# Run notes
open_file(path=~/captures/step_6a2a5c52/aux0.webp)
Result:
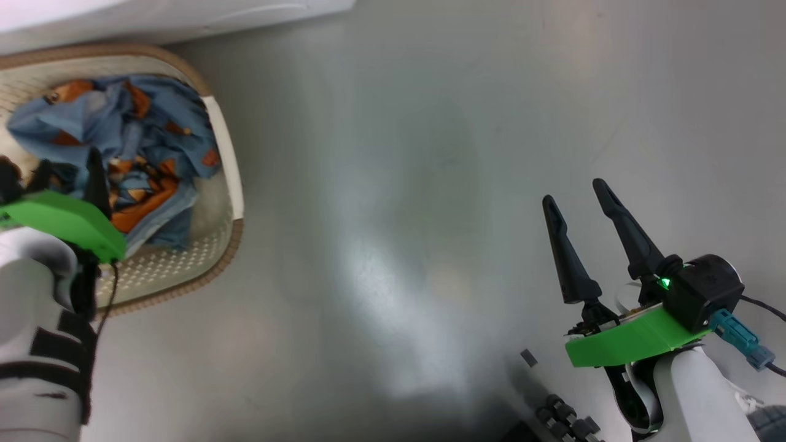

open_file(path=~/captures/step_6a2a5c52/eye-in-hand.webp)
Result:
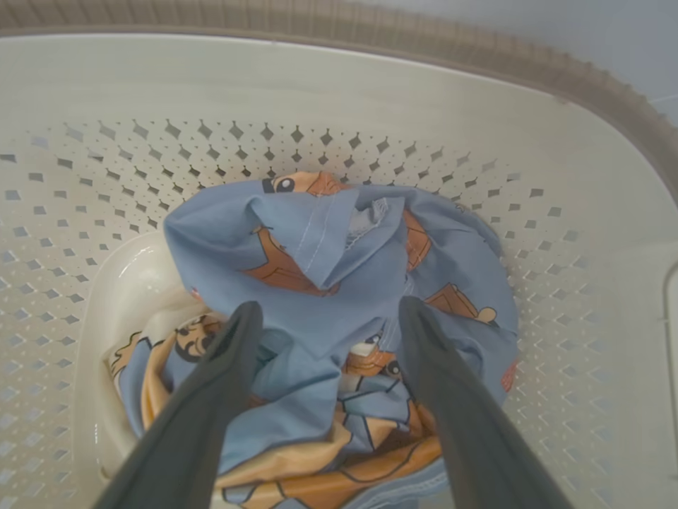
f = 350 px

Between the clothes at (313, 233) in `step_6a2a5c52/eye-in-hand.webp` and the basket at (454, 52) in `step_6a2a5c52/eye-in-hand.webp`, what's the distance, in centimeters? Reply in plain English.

Approximately 7.5 centimetres.

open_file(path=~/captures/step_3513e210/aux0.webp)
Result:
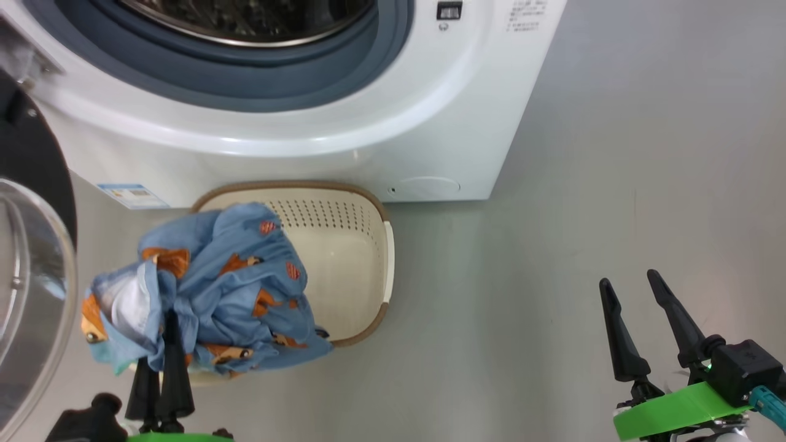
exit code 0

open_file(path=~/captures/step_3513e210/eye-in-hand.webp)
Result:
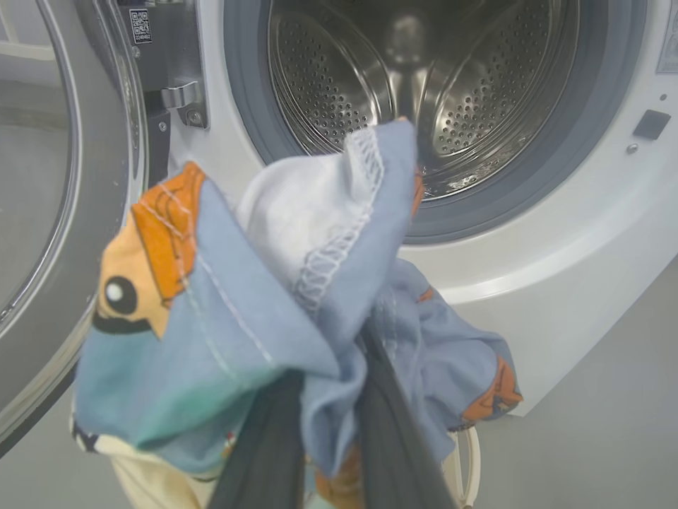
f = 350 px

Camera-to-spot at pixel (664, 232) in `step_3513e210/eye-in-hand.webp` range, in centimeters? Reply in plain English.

Its depth is about 30.3 centimetres.

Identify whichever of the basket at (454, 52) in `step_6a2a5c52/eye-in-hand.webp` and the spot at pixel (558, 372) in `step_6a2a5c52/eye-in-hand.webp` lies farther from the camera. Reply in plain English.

Looks like the spot at pixel (558, 372) in `step_6a2a5c52/eye-in-hand.webp`.

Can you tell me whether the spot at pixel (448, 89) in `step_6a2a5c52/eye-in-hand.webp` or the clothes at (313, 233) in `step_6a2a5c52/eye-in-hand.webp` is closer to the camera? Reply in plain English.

The closer one is the spot at pixel (448, 89) in `step_6a2a5c52/eye-in-hand.webp`.

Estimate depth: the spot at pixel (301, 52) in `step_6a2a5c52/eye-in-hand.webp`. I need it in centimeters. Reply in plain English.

9.6 centimetres, roughly.

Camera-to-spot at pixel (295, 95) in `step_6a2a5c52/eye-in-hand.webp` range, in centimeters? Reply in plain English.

The spot at pixel (295, 95) in `step_6a2a5c52/eye-in-hand.webp` sits about 10.9 centimetres away.

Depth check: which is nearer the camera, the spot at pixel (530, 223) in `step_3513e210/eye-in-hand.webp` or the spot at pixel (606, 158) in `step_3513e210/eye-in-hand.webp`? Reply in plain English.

The spot at pixel (606, 158) in `step_3513e210/eye-in-hand.webp` sits closer.

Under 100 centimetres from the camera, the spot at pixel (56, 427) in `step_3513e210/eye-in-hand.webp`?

Yes.

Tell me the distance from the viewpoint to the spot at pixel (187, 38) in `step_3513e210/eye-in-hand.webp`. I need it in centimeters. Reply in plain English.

The camera is 26.0 centimetres from the spot at pixel (187, 38) in `step_3513e210/eye-in-hand.webp`.

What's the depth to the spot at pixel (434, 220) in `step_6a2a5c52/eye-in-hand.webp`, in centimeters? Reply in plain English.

I'd say 15.2 centimetres.

